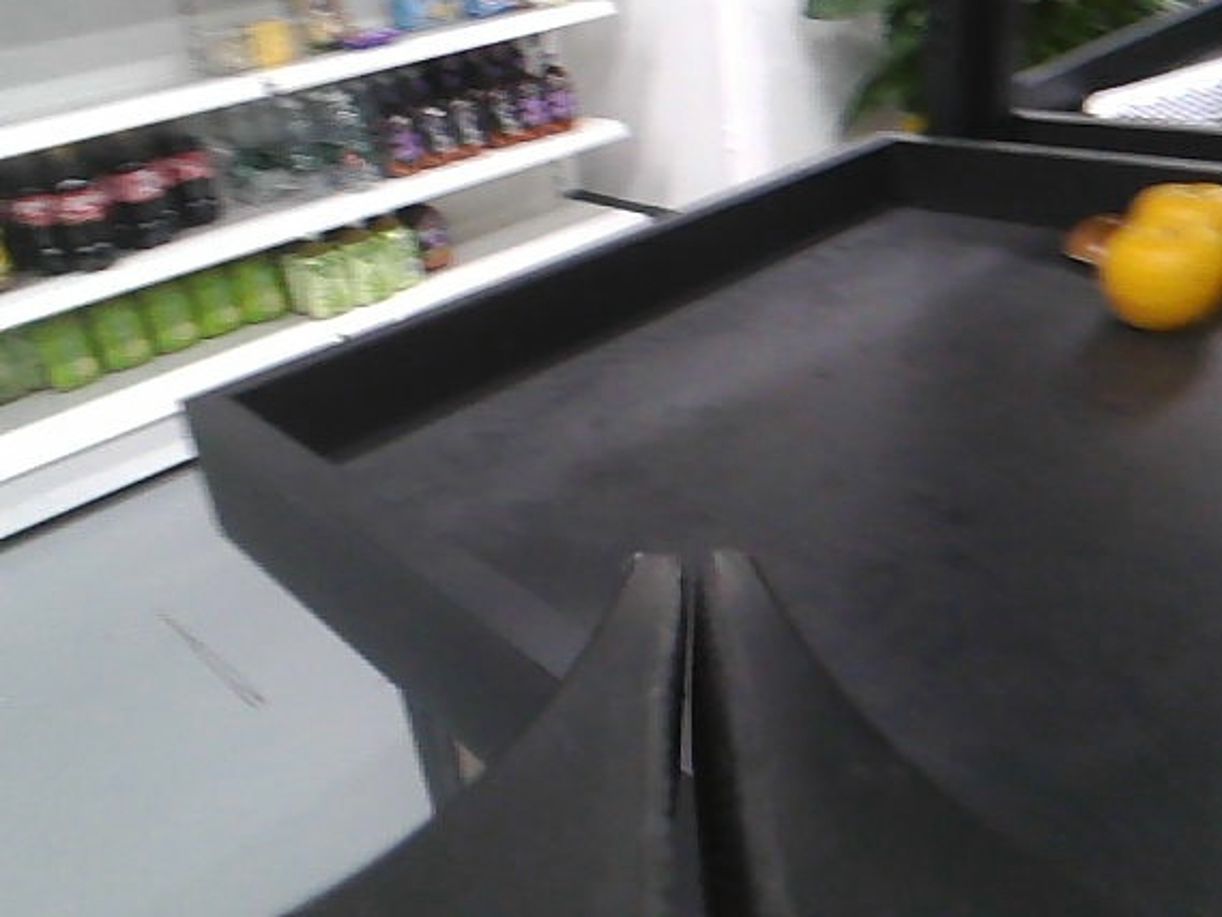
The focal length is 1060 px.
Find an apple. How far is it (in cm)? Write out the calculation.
Position in the image: (1167, 273)
Edges: (1163, 222), (1174, 327)
Span in pixels = √((1174 − 1163)² + (327 − 222)²) = 106 px
Physical span ≈ 7.6 cm
Distance = focal length × physical span ÷ span in pixels = 1060 × 7.6 ÷ 106 = 76.0 cm
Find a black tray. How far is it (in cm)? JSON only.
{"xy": [1066, 540], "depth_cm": 55.9}
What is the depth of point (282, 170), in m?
2.58
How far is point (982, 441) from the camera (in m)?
0.66
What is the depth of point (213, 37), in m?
2.41
